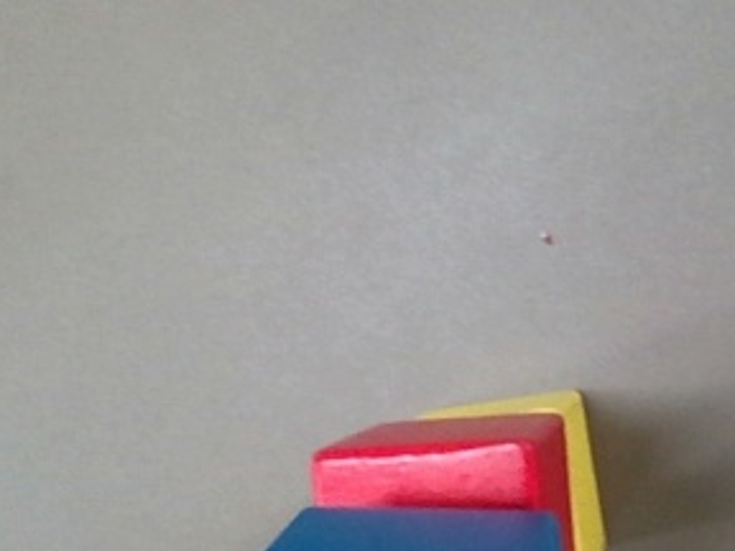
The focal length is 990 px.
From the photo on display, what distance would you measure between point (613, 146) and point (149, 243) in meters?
0.152

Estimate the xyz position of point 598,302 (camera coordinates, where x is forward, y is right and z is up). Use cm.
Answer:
(29.1, 6.9, -0.8)

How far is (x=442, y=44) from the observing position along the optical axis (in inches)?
12.07

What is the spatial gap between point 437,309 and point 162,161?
0.339 feet

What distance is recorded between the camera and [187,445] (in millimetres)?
329

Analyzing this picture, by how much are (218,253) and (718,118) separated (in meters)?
0.160

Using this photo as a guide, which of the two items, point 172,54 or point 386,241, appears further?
point 172,54

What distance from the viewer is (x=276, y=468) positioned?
1.049 feet

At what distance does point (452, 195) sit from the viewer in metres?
0.304

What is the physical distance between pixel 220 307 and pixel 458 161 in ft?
0.295

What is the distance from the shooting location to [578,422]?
0.899 feet

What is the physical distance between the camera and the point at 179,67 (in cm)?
33.1

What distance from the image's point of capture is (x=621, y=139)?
0.290 metres

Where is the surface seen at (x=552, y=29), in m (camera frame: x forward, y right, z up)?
(0.297, 0.056, 0.073)

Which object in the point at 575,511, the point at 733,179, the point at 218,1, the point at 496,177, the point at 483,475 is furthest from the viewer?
the point at 218,1

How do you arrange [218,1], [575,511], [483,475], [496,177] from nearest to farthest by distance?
1. [483,475]
2. [575,511]
3. [496,177]
4. [218,1]

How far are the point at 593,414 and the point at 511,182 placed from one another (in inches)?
2.92

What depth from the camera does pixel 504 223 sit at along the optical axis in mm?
300

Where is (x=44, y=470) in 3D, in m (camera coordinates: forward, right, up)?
(0.345, -0.109, -0.067)

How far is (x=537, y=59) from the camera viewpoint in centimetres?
29.8

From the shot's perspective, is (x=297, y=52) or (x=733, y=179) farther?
(x=297, y=52)

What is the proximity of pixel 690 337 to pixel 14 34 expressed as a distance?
0.794 ft

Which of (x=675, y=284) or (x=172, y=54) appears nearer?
(x=675, y=284)
